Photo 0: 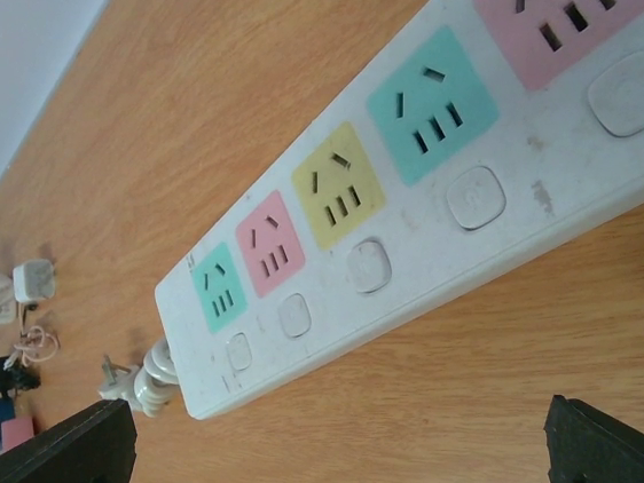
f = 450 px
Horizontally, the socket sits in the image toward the right.
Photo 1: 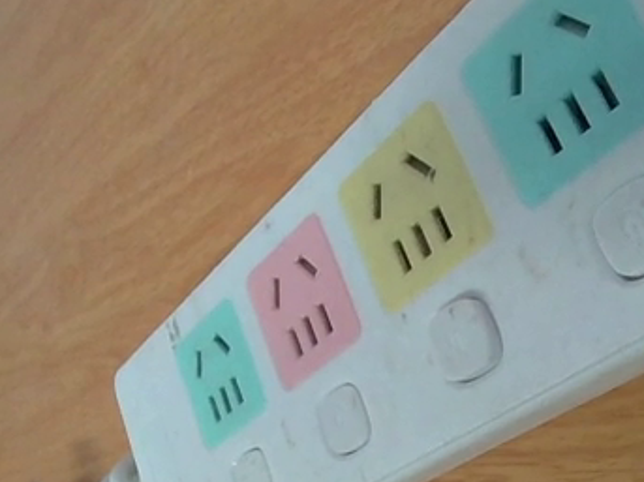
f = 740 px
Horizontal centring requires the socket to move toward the left.
